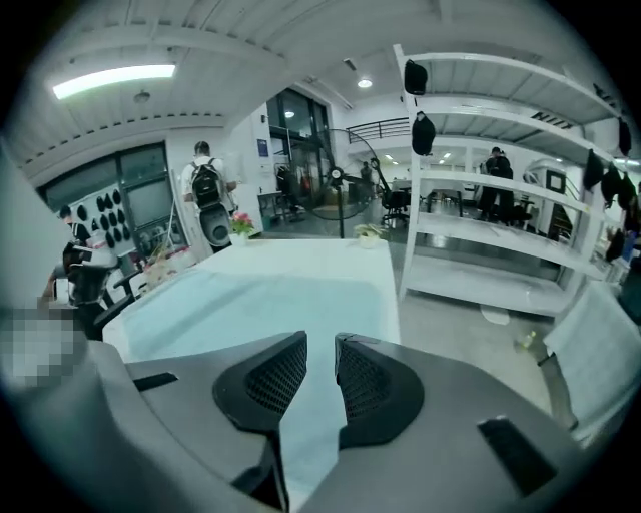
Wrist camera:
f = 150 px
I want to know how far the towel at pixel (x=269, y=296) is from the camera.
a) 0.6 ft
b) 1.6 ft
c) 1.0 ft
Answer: c
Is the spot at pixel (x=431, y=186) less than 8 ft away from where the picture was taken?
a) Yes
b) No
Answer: a
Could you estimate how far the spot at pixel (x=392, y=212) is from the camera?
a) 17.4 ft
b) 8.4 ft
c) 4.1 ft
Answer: b
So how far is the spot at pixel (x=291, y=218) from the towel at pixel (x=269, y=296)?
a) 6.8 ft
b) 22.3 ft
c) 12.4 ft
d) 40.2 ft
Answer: c
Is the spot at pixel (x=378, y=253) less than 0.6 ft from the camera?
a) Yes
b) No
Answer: b
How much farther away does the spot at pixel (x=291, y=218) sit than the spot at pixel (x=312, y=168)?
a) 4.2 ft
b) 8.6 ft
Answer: b
